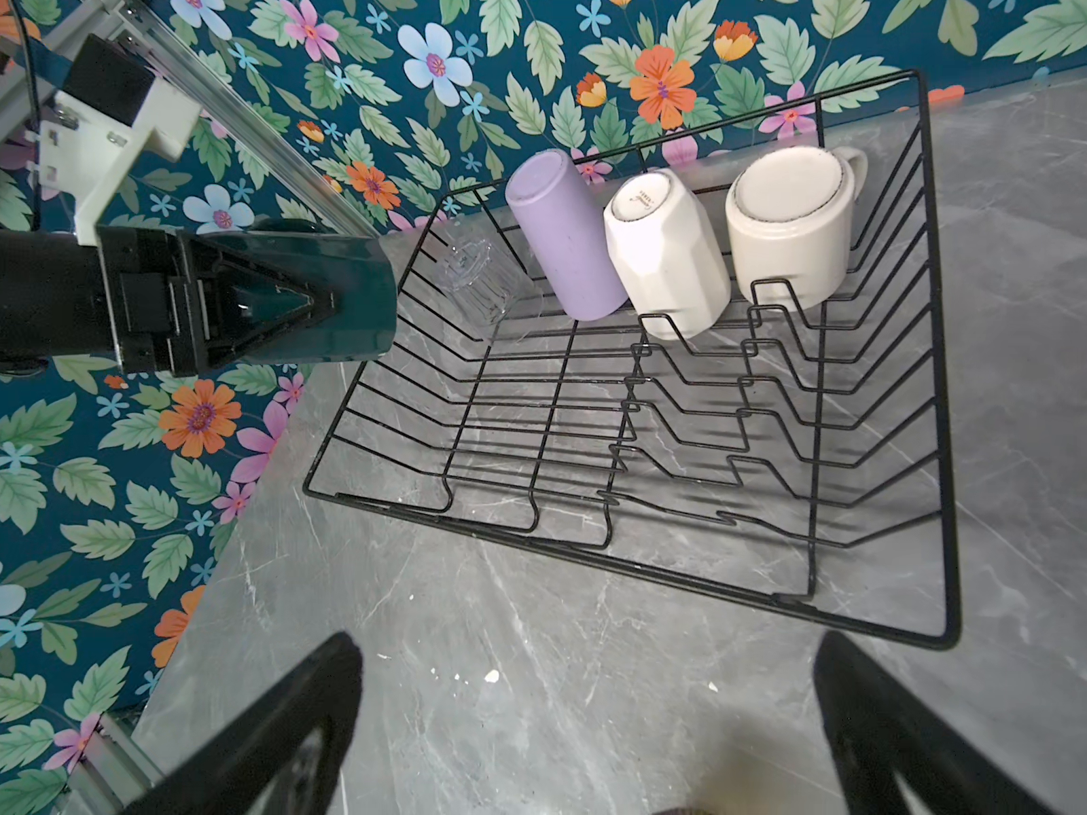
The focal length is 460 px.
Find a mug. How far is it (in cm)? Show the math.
Location: (789, 205)
Endpoints: (725, 209), (850, 235)
Size in the image = sqrt((850 - 725)^2 + (235 - 209)^2) = 128 px
True size ≈ 8.3 cm
Distance = focal length * true size / size in the image = 460 * 8.3 / 128 = 29.8 cm
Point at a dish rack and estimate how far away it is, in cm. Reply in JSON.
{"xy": [730, 465], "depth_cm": 34.5}
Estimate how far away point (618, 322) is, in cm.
47.2
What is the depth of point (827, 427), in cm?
32.3
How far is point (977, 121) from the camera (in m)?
0.39
